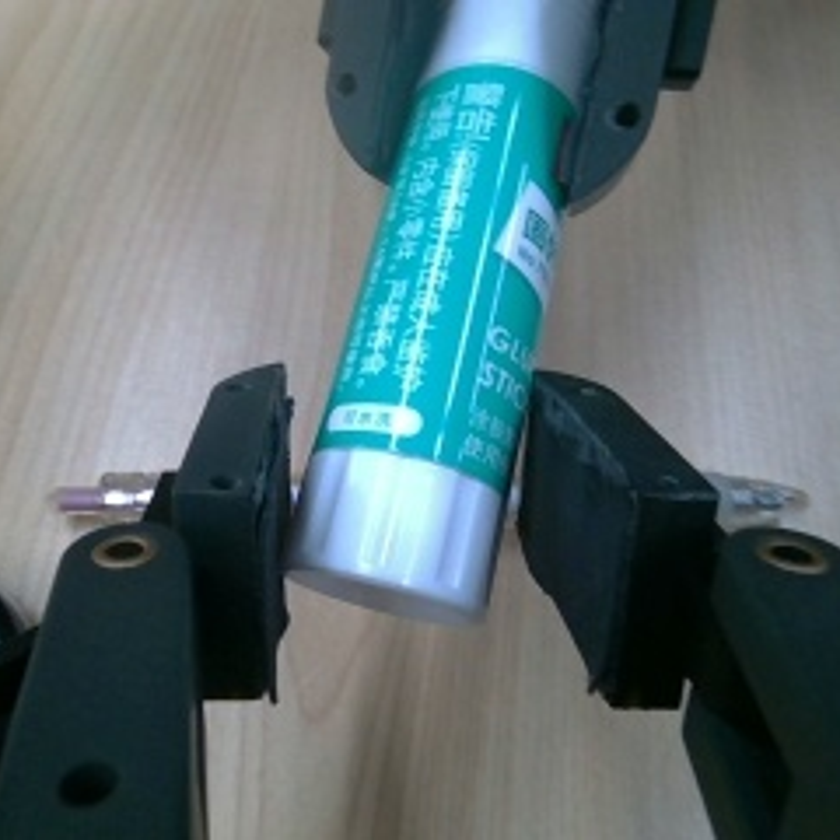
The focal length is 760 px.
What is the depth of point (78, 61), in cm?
22.3
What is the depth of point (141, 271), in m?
0.188
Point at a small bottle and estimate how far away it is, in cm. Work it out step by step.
Pixel: (397, 533)
Opposite edges: (364, 278), (541, 318)
Size in the image = sqrt((541 - 364)^2 + (318 - 278)^2) = 181 px
Actual size ≈ 2.2 cm
Depth = focal length * actual size / size in the image = 760 * 2.2 / 181 = 9.2 cm
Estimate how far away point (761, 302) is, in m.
0.174
